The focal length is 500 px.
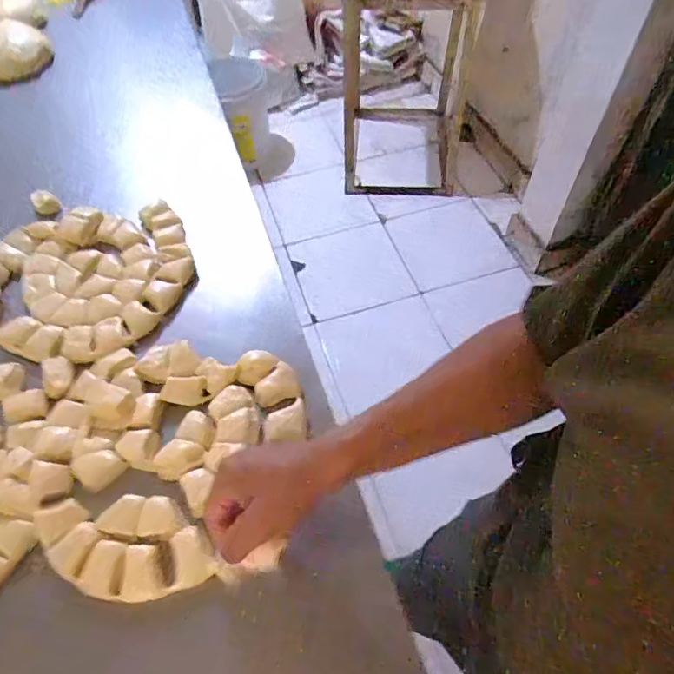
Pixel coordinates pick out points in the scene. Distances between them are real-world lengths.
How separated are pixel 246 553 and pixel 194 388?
0.244 meters

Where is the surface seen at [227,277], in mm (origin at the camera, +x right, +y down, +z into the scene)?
(-312, -169, 1425)

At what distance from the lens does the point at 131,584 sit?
0.497 m

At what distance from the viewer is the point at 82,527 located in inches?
20.69

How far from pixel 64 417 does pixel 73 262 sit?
0.255m

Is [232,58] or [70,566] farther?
[232,58]

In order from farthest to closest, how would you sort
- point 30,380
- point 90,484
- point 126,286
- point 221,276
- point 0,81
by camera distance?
point 221,276, point 0,81, point 126,286, point 30,380, point 90,484

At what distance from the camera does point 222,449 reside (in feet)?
1.835

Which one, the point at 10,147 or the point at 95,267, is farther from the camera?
the point at 10,147

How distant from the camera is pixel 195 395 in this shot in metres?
0.616

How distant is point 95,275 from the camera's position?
723mm

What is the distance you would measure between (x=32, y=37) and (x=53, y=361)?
2.776 ft

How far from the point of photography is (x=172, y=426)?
0.611 m

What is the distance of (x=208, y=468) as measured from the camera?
0.553m

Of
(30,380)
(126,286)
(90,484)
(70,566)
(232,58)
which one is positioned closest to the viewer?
(70,566)

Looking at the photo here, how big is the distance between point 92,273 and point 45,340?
119 millimetres

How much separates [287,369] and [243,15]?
55.1cm

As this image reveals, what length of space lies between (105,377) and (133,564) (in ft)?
0.782

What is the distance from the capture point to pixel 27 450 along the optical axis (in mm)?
572

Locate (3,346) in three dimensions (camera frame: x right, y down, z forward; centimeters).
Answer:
(-43.9, 1.2, 66.2)

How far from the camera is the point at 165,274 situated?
2.385 feet

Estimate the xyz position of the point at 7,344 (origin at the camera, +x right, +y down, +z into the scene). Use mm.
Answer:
(-436, 10, 663)

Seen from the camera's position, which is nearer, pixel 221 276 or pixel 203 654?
pixel 203 654
